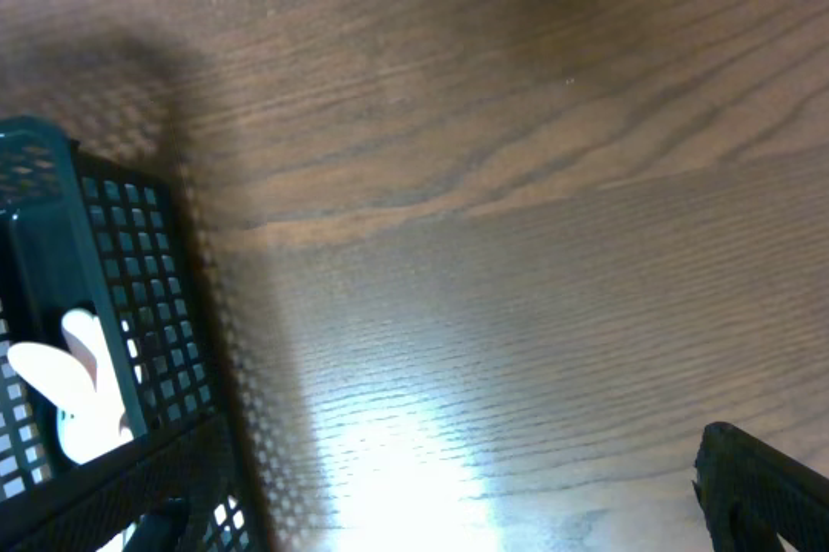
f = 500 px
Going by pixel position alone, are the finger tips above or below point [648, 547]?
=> above
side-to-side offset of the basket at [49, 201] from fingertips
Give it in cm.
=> 23.6 centimeters left
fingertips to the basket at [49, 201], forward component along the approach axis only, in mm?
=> approx. 201 millimeters
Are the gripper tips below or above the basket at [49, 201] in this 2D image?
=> below
